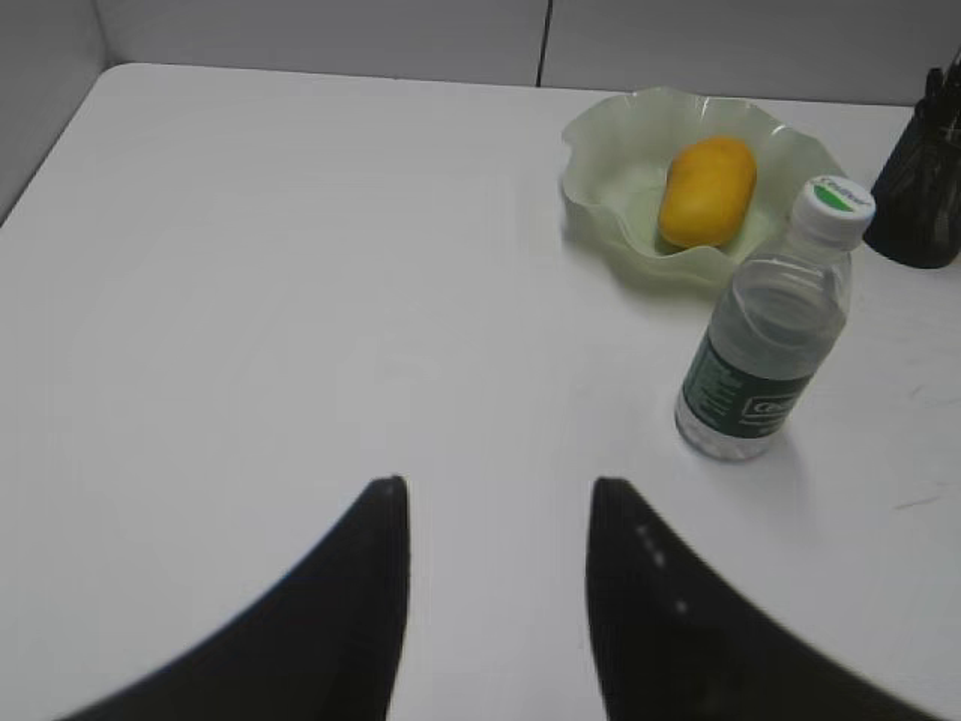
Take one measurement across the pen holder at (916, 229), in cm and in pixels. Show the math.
Real size ~ 11.1 cm
Opposite edges: (912, 114), (912, 266)
Size in pixels = 266 - 114 = 152 px
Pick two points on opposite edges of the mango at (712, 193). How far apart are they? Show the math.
Real size ~ 5.8 cm
Opposite edges: (667, 183), (748, 201)
Size in pixels = sqrt((748 - 667)**2 + (201 - 183)**2) = 83 px
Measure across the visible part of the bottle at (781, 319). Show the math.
Real size ~ 5.6 cm
Opposite edges: (728, 287), (829, 349)
Size in pixels = sqrt((829 - 728)**2 + (349 - 287)**2) = 119 px
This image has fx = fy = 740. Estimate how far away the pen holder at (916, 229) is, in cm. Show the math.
Distance = focal length * real size / size in pixels = 740 * 11.1 / 152 = 54.0 cm
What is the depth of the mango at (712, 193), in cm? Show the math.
Distance = focal length * real size / size in pixels = 740 * 5.8 / 83 = 51.7 cm
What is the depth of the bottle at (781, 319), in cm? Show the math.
Distance = focal length * real size / size in pixels = 740 * 5.6 / 119 = 34.8 cm
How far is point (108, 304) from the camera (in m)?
0.474
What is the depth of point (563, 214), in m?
0.574
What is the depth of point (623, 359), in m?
0.474
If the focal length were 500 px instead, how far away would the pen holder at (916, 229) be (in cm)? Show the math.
Distance = focal length * real size / size in pixels = 500 * 11.1 / 152 = 36.5 cm
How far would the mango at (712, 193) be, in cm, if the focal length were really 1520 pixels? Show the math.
Distance = focal length * real size / size in pixels = 1520 * 5.8 / 83 = 106.2 cm
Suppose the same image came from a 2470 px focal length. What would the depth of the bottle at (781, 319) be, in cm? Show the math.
Distance = focal length * real size / size in pixels = 2470 * 5.6 / 119 = 116.2 cm
